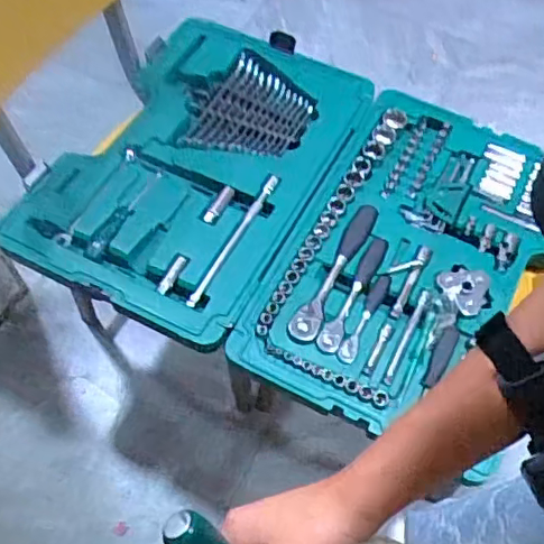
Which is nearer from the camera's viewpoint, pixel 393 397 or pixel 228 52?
pixel 393 397

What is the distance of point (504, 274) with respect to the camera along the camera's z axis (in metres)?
0.899

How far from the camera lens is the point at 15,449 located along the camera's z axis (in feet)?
3.935

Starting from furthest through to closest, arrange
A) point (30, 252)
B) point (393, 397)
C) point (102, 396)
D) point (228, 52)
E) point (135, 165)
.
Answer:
point (102, 396)
point (228, 52)
point (135, 165)
point (30, 252)
point (393, 397)

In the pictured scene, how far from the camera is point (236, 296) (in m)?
0.878

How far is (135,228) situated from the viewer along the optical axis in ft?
3.095

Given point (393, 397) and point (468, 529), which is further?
point (393, 397)

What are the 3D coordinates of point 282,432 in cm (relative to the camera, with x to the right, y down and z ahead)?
(1.9, 30.7, 123.9)

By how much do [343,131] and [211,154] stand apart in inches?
8.31

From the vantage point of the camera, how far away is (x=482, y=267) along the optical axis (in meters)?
0.904

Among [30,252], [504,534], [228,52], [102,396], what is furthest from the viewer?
[102,396]

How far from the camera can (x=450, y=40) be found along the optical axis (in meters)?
1.703

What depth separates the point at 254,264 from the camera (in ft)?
2.986

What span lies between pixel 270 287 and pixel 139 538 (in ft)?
1.853

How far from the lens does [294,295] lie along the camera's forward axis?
87.8 centimetres

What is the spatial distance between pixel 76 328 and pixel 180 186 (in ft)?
1.585

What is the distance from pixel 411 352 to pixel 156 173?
1.544ft

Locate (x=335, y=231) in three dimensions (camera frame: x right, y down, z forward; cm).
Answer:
(9.3, -5.8, 93.7)

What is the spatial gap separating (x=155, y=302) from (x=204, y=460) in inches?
18.07

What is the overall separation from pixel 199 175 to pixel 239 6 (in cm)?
99.2

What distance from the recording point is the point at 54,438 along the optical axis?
3.971 ft

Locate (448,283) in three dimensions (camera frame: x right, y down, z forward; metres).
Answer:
(0.242, 0.015, 0.887)

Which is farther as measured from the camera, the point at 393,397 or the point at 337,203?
the point at 337,203
